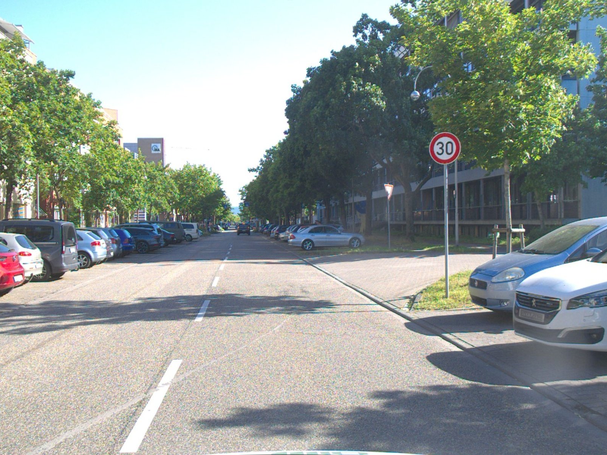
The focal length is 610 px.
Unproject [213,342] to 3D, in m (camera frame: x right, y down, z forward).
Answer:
(-1.23, 1.49, 8.30)

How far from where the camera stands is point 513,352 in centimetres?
747

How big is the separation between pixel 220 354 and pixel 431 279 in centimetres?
962

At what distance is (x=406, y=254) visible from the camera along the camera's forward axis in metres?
25.8

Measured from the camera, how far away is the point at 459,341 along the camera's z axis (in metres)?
8.39

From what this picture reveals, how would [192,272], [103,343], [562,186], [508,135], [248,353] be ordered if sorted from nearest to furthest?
1. [248,353]
2. [103,343]
3. [508,135]
4. [192,272]
5. [562,186]

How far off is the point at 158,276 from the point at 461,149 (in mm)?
11296

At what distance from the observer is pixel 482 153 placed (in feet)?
43.7

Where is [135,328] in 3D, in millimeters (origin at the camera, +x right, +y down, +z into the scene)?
(-2646, 1518, 9593)

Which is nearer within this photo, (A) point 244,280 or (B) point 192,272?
(A) point 244,280

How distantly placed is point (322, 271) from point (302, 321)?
1117 cm

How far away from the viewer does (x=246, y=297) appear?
13.7m

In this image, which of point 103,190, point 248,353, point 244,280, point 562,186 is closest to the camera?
point 248,353

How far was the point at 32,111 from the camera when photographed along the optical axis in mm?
29936

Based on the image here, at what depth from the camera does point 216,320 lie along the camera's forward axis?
33.6 feet

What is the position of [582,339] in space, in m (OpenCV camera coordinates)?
(2.98, 1.14, 6.63)

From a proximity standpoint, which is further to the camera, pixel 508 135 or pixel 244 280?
pixel 244 280

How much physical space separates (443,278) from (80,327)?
8497 mm

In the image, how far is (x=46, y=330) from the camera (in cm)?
960

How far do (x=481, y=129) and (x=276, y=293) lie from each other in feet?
19.2

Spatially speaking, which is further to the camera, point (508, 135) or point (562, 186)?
point (562, 186)

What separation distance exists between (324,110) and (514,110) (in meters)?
19.0

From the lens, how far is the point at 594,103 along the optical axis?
29265 millimetres
